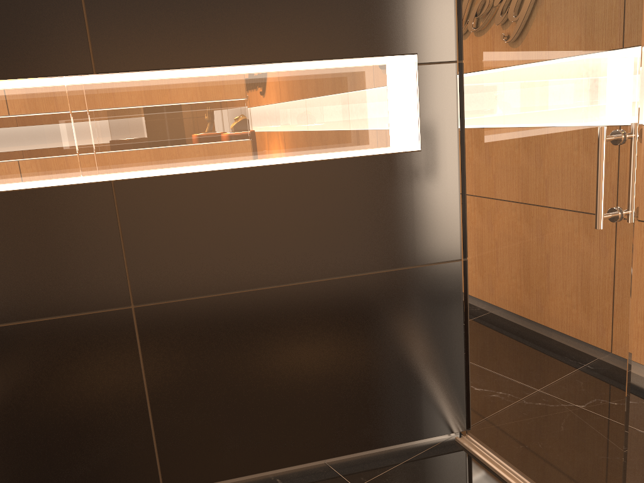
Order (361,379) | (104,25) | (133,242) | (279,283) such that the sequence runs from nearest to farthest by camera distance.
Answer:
(104,25), (133,242), (279,283), (361,379)

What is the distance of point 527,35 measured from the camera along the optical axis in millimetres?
1993

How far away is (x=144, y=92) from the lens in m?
2.14

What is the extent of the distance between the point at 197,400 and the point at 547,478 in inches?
58.8

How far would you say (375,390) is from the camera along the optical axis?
8.58 feet

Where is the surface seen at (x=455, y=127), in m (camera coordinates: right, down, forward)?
(0.58, -0.50, 2.44)

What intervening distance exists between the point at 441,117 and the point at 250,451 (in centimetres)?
172

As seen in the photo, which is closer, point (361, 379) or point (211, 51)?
point (211, 51)

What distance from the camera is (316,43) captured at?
7.35ft

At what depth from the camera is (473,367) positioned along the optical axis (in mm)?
2620

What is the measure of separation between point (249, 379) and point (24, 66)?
1.53 metres

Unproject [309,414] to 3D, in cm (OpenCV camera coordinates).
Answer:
(-6, 80, 256)

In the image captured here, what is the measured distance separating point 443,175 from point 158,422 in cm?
165

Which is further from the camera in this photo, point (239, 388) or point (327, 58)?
point (239, 388)

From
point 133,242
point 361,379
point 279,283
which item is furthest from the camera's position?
point 361,379

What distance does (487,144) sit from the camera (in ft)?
7.49

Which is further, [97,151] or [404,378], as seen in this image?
[404,378]

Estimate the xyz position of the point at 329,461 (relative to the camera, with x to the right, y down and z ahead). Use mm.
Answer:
(35, 1063, 2696)

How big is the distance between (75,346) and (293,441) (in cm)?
105

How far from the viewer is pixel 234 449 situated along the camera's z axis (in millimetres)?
2516

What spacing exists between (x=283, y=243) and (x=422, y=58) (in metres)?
0.98

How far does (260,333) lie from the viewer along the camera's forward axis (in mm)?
2432

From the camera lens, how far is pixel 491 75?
2194 millimetres
